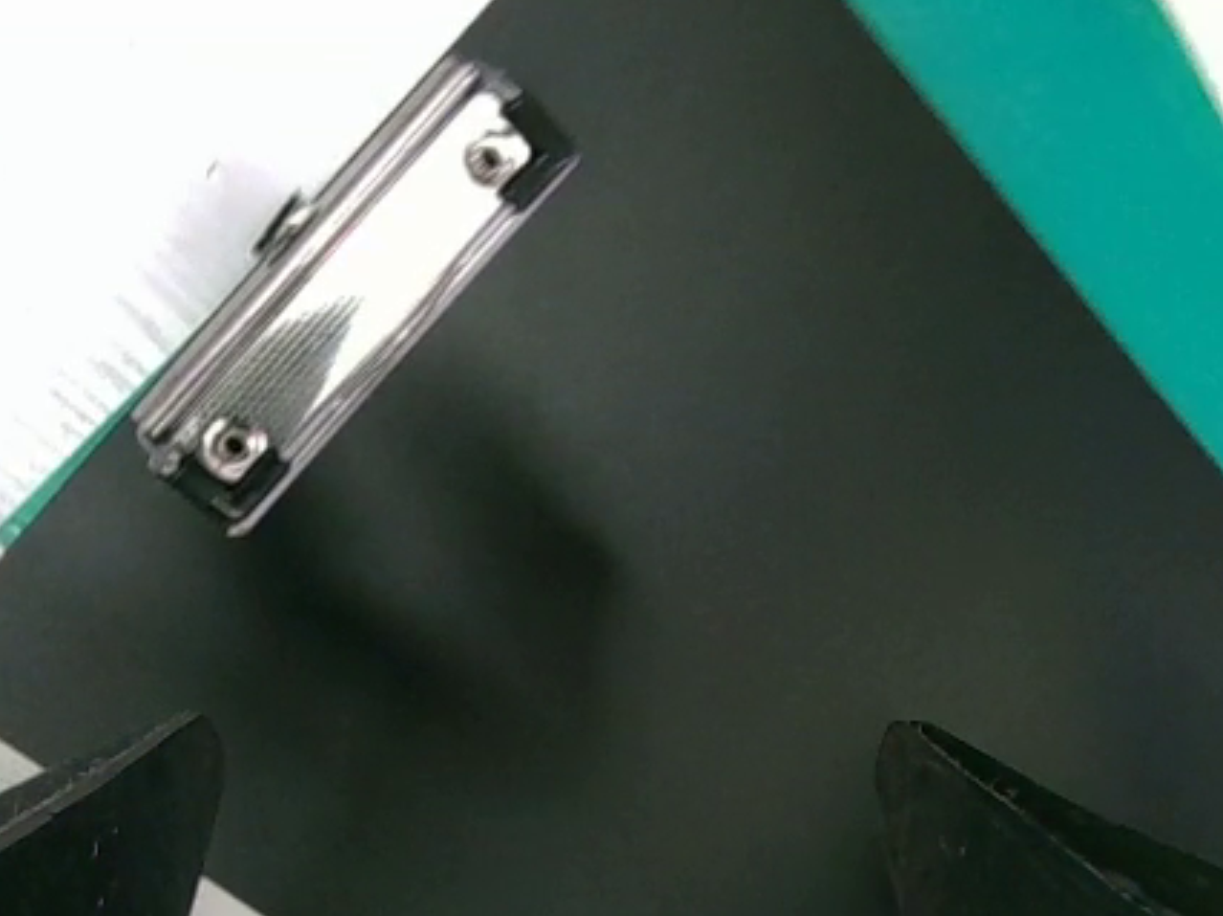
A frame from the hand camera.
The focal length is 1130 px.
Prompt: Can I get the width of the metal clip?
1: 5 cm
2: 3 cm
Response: 2

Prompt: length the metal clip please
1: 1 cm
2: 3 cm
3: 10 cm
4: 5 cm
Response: 3

